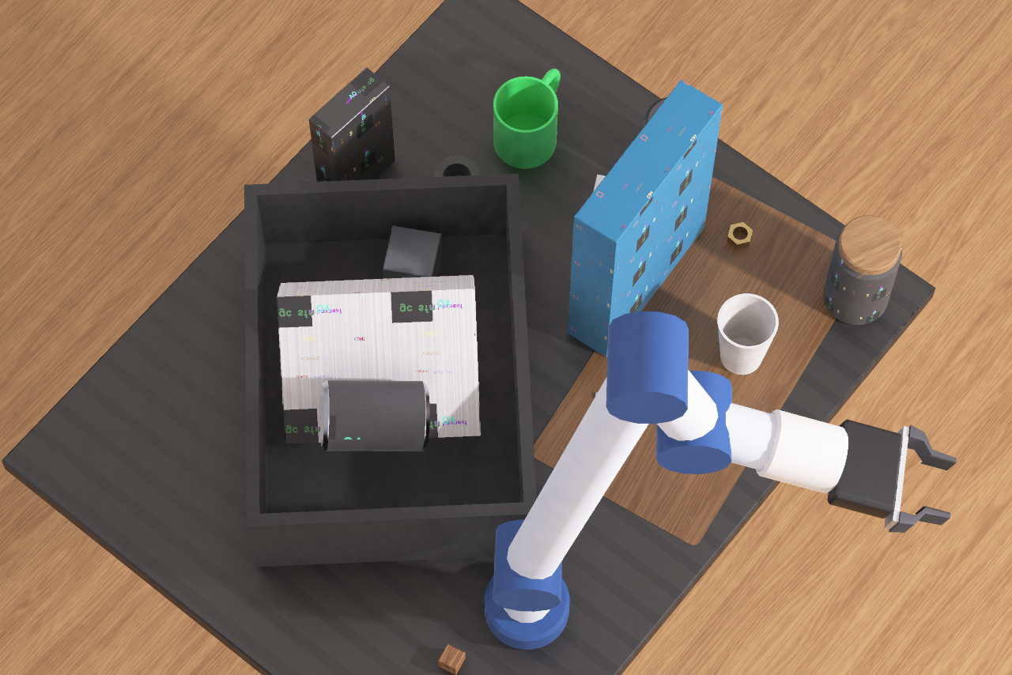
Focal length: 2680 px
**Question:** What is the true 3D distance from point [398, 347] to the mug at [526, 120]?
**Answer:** 0.39 metres

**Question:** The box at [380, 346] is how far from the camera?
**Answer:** 2.84 metres

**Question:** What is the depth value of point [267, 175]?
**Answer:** 4.02 metres

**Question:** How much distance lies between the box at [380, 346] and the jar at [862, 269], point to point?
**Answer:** 0.52 metres

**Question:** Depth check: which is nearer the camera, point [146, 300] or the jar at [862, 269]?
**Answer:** the jar at [862, 269]

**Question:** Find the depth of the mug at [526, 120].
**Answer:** 3.09 metres

